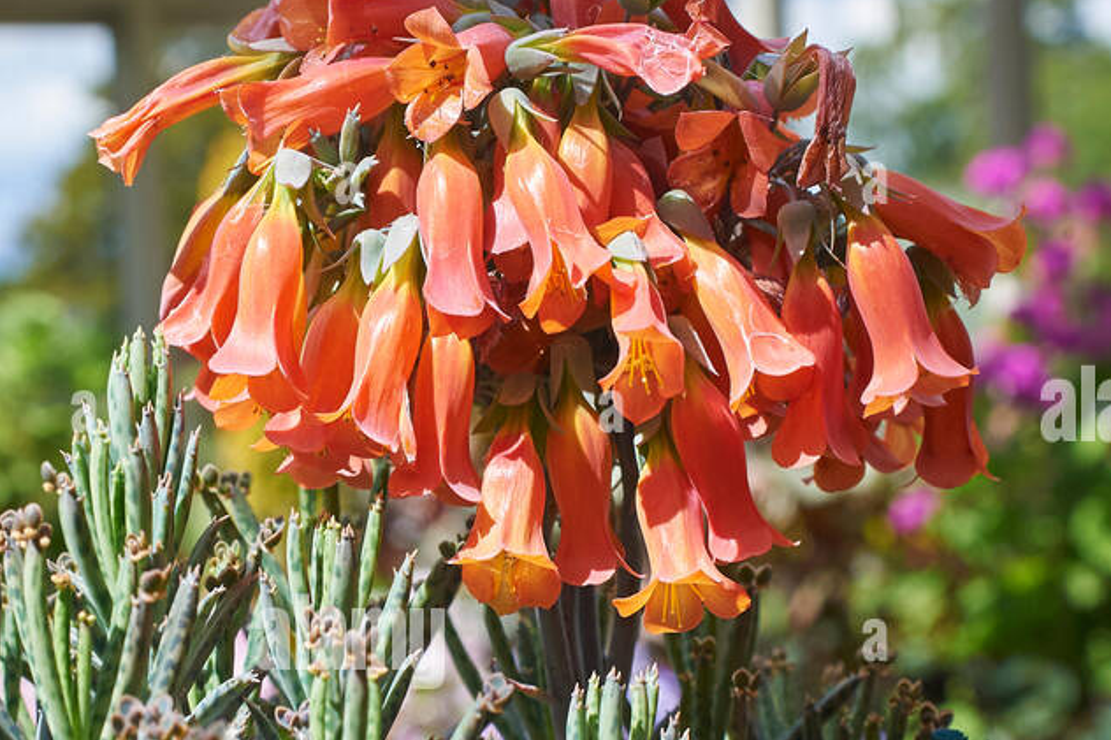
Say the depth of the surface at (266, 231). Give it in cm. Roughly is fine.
The depth is 77 cm.

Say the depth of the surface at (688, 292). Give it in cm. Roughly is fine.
The depth is 77 cm.

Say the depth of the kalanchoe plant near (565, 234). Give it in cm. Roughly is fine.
The depth is 73 cm.

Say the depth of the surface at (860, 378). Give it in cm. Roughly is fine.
The depth is 79 cm.

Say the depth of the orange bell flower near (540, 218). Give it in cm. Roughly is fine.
The depth is 74 cm.

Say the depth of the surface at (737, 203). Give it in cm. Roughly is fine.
The depth is 78 cm.

